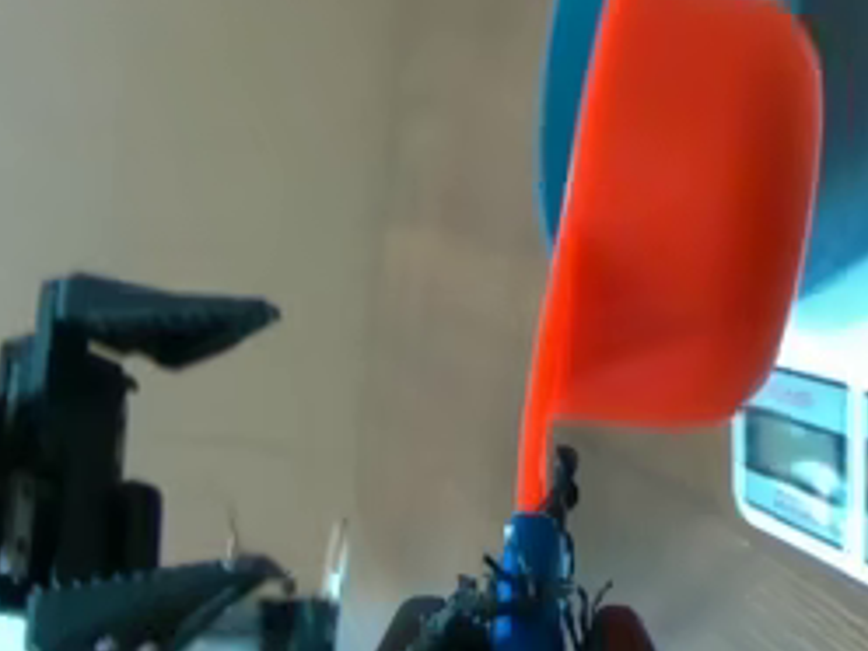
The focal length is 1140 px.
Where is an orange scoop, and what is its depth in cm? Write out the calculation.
Pixel: (687, 204)
Edges: (559, 233), (797, 278)
Span in the image = √((797 − 559)² + (278 − 233)²) = 242 px
True span ≈ 2.9 cm
Depth = focal length × true span / span in the image = 1140 × 2.9 / 242 = 13.7 cm
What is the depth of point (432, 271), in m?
0.921
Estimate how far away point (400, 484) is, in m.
0.940
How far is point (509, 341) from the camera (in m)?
0.731
